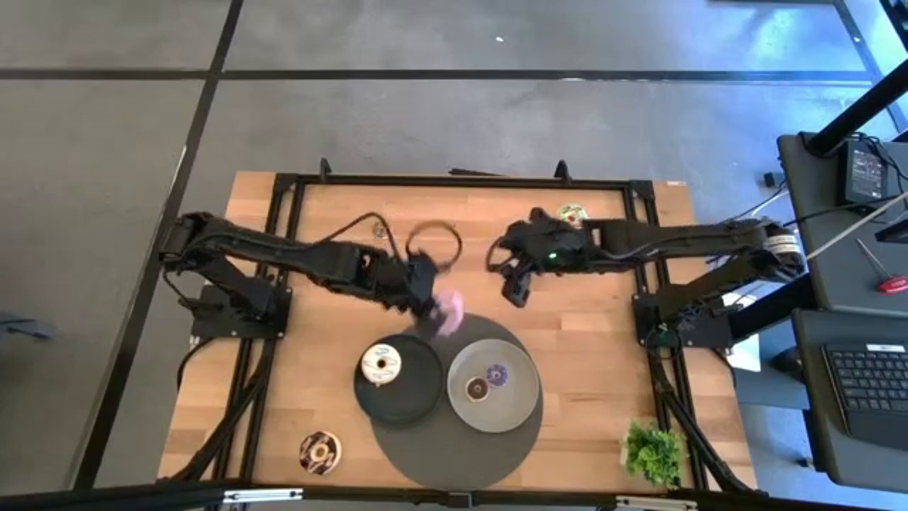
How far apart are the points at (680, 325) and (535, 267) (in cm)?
37.2
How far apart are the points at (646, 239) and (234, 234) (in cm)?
60.3
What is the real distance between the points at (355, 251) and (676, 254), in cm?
48.5
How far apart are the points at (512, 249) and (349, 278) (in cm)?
26.2
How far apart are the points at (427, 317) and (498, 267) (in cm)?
16.0
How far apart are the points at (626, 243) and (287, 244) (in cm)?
50.3
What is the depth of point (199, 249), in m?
0.647
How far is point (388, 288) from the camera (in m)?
0.699
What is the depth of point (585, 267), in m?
0.715
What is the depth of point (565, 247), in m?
0.663
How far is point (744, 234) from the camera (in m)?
0.649
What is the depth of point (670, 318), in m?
0.918
